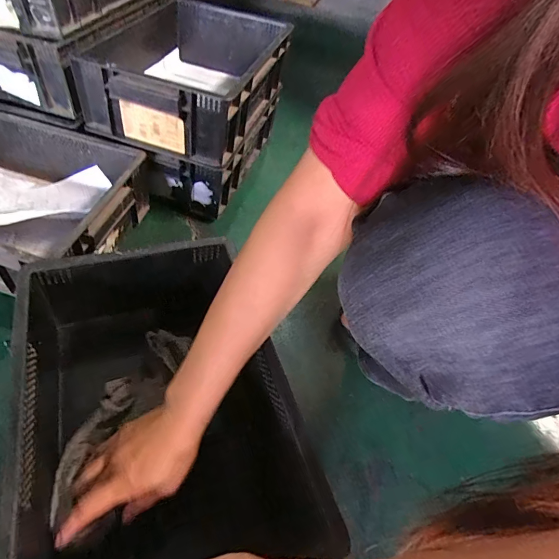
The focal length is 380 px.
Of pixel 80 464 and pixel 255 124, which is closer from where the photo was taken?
pixel 80 464

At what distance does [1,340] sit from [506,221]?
538 mm

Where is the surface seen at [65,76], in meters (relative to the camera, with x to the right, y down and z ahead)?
(-0.320, -0.305, 0.510)

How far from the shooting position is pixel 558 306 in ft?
0.57

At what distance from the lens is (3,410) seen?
0.40 metres

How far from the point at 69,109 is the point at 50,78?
1.99 inches

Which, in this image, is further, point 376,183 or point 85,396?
point 85,396

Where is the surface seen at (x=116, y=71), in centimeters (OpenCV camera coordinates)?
(-22.2, -28.3, 47.1)

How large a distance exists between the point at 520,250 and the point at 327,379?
379 millimetres

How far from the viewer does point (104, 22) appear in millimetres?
535

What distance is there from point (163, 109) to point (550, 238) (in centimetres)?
47.3

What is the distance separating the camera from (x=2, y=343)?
445 mm

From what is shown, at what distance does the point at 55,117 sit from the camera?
558mm

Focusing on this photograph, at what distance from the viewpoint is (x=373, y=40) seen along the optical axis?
22.1cm

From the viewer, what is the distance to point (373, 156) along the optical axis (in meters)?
0.24

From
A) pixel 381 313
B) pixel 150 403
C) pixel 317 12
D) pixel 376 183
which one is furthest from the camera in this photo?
pixel 317 12

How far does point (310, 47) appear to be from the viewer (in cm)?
157.3

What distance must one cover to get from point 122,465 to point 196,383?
0.342ft

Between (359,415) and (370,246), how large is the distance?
0.34 meters

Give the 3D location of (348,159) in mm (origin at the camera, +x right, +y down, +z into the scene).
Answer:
(42, -78, 245)

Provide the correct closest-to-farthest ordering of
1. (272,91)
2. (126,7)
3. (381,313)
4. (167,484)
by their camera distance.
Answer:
(381,313), (167,484), (126,7), (272,91)

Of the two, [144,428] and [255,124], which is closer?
[144,428]

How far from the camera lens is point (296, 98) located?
66.90 inches
